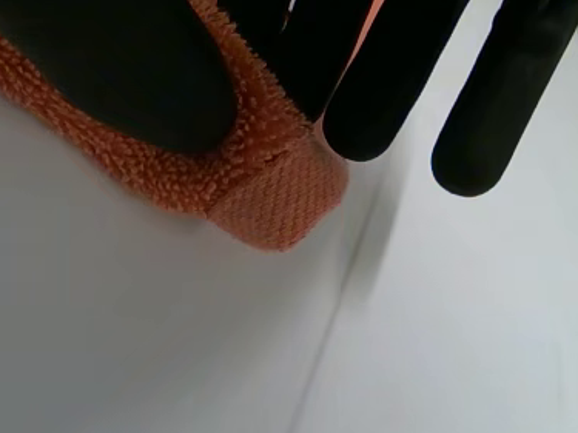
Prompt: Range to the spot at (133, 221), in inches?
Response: ~4.9 inches.

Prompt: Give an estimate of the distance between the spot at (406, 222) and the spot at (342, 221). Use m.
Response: ~0.027 meters.

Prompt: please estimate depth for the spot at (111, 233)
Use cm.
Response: ~11.9 centimeters.

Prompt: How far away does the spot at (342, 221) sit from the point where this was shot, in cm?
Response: ~16.3 centimeters.

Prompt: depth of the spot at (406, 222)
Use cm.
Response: ~18.0 centimeters.

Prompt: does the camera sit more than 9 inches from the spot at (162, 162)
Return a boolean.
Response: False

